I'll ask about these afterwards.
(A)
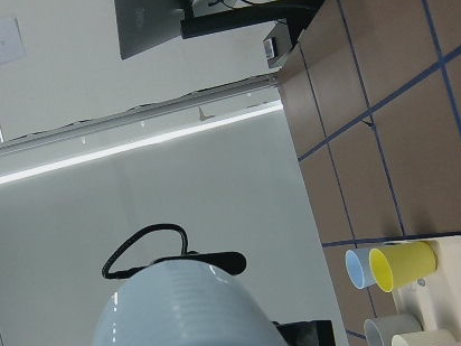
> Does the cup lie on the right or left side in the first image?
right
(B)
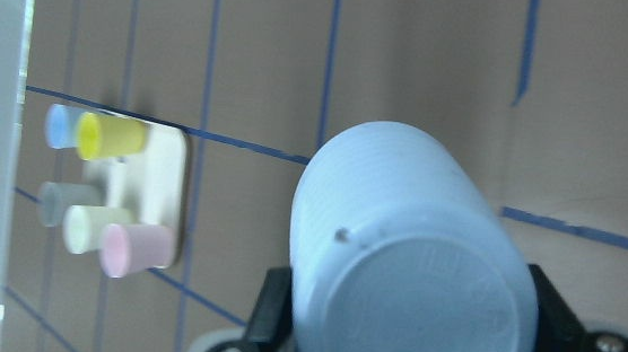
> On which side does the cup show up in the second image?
left
